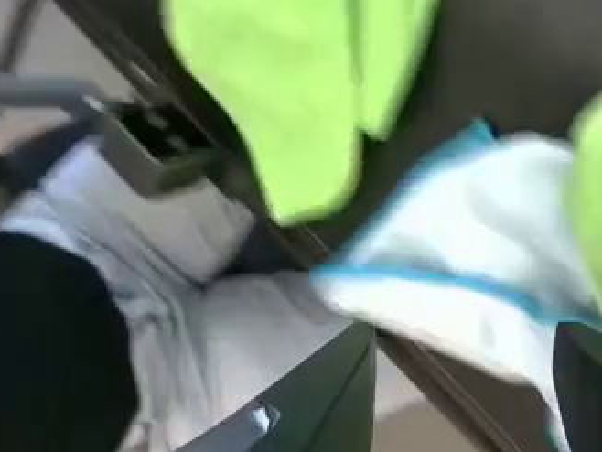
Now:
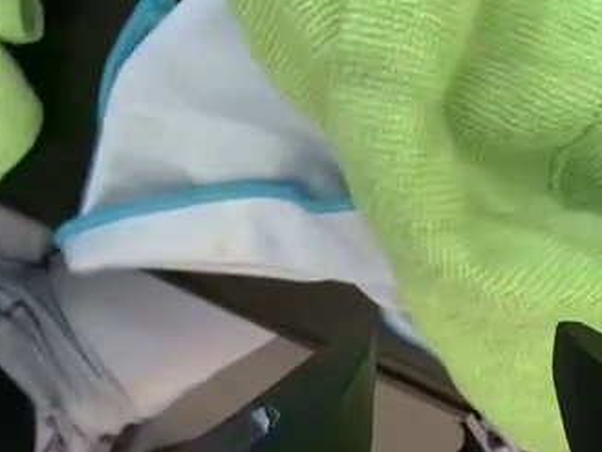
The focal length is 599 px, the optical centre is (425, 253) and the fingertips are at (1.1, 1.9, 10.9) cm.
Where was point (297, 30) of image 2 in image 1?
out of view
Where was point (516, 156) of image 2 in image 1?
out of view
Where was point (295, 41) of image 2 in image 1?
out of view
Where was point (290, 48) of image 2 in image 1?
out of view
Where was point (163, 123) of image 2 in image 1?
[445, 221]
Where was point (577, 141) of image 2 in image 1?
out of view
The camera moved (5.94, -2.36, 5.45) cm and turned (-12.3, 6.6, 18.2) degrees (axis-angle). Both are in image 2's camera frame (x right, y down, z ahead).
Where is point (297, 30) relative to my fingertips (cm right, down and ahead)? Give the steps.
Match in image 1: out of view, so can't triangulate
Depth ≈ 13.8 cm
Right of the camera = (x − centre x) × depth ÷ focal length = (297 − 425) × 13.8 ÷ 599 = -2.9 cm
Down from the camera = (y − centre y) × depth ÷ focal length = (30 − 253) × 13.8 ÷ 599 = -5.1 cm
From the fingertips = (right, down, depth) − fingertips = (-2.9, -5.1, 13.8) − (1.1, 1.9, 10.9) = (-4.0, -7.0, 2.9) cm
Would the fingertips close on that exact spot? no
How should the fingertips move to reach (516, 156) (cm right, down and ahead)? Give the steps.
Match in image 1: out of view, so can't triangulate
Depth ≈ 15.3 cm
Right of the camera = (x − centre x) × depth ÷ focal length = (516 − 425) × 15.3 ÷ 599 = 2.3 cm
Down from the camera = (y − centre y) × depth ÷ focal length = (156 − 253) × 15.3 ÷ 599 = -2.5 cm
From the fingertips = (right, down, depth) − fingertips = (2.3, -2.5, 15.3) − (1.1, 1.9, 10.9) = (1.2, -4.4, 4.4) cm
Would the fingertips close on that exact spot? no
